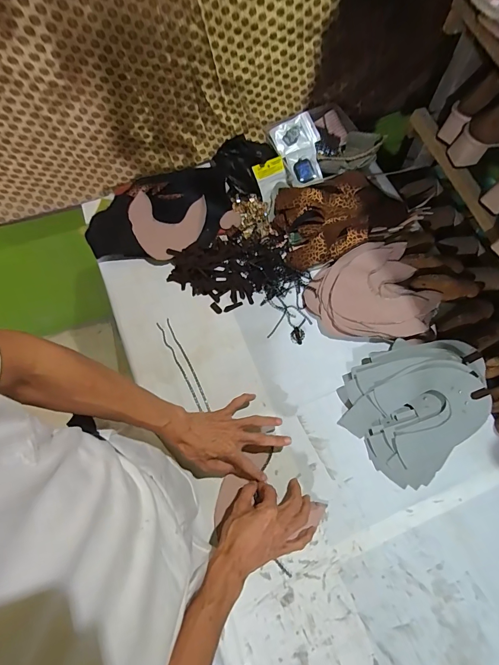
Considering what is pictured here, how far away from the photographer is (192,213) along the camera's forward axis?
2.508 ft

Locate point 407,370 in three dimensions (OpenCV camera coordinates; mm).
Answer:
(277, 67, 601)

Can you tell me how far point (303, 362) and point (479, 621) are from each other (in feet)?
1.568

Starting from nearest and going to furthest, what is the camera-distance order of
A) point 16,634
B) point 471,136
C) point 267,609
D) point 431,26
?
point 16,634
point 267,609
point 471,136
point 431,26

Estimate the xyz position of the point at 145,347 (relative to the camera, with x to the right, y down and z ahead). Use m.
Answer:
(-0.202, 0.029, 0.684)

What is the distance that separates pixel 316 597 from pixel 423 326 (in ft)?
1.618

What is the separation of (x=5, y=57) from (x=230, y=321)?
614mm

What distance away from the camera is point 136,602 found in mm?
294

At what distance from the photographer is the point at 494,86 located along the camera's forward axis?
1.940 ft

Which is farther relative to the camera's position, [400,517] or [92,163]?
[92,163]

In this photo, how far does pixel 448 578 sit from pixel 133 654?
1.677 feet

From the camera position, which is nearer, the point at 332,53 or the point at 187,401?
the point at 187,401

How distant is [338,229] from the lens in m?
0.679

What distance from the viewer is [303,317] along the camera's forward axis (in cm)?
69.9

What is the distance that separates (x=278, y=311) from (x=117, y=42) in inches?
23.17

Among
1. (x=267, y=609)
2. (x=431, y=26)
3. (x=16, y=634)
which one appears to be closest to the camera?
(x=16, y=634)

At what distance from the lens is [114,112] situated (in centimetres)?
75.4

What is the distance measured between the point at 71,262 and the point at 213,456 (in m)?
0.913

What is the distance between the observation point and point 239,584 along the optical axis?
46.0cm

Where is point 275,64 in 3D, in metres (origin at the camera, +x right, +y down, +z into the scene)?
(0.058, -0.598, 0.758)

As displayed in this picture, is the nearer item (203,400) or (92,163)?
(203,400)

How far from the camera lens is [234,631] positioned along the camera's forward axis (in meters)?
0.529

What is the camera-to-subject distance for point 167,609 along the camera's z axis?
0.326 m
